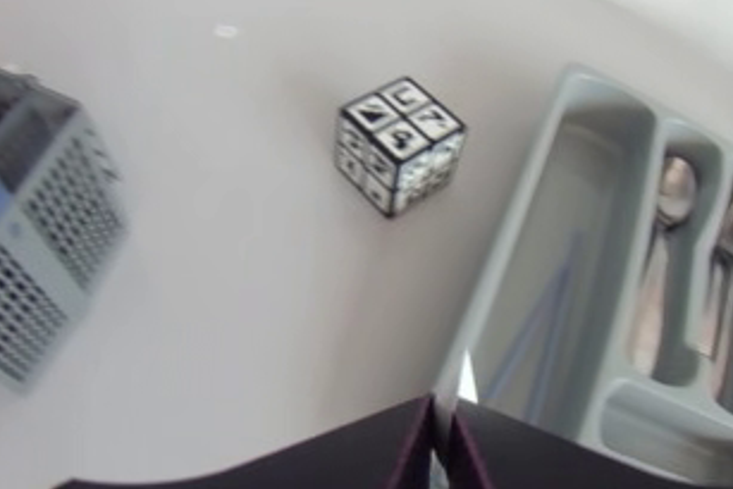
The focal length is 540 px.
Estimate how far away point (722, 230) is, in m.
0.419
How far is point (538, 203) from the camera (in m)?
0.406
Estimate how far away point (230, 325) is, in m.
0.315
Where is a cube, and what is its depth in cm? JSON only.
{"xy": [402, 134], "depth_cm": 33.5}
